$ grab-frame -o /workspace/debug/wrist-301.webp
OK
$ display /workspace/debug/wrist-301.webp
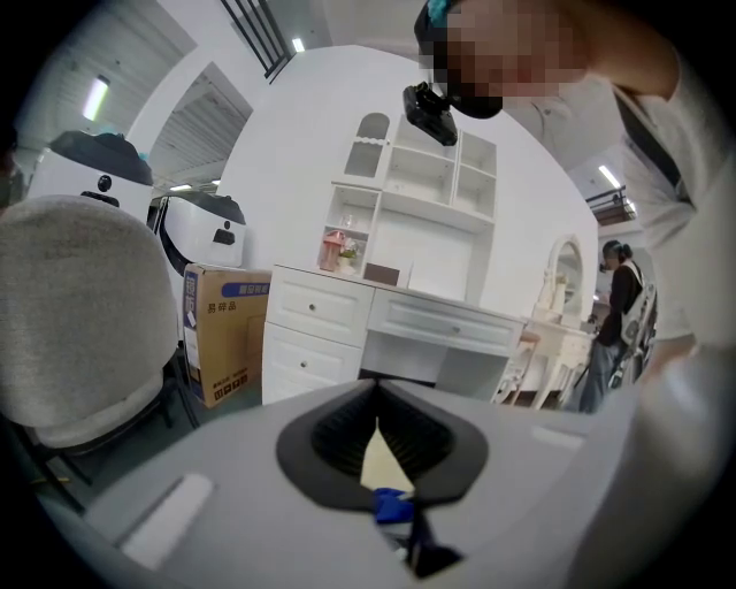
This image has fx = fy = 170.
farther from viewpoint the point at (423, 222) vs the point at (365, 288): The point at (423, 222).
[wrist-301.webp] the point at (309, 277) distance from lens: 0.579 m.
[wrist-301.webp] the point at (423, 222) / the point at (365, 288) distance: 0.829 m.
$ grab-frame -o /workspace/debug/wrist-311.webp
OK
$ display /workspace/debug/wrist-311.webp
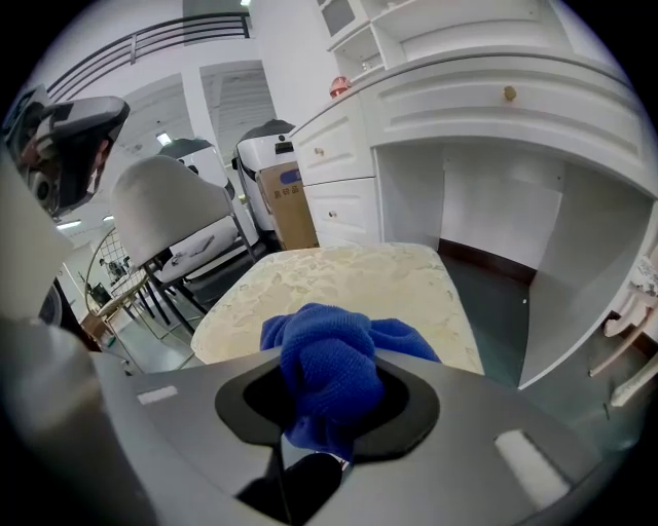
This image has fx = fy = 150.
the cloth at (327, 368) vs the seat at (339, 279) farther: The seat.
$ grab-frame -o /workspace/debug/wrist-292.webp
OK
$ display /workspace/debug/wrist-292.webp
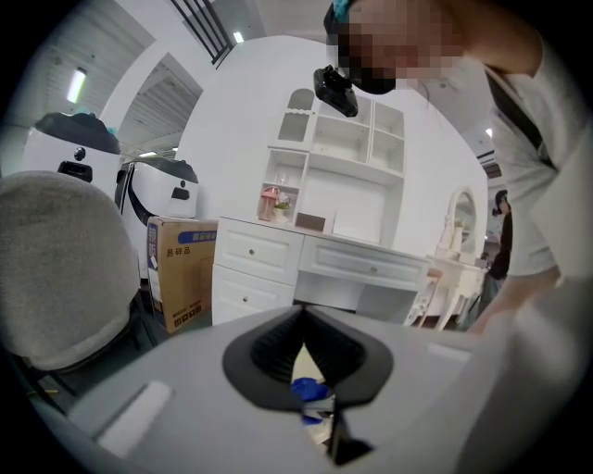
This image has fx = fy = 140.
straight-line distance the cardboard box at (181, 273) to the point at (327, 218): 1.081 m.
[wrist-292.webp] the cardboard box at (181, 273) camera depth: 0.642 m.
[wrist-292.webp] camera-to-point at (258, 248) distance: 0.557 m.
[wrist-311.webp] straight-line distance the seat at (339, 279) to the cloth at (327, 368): 0.138 m.
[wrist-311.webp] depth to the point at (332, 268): 0.217 m.
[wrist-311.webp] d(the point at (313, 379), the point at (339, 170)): 0.513 m.
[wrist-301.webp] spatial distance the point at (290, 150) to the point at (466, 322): 1.740 m.
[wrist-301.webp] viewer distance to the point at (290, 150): 1.116 m.
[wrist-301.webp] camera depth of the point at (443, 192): 1.029 m.
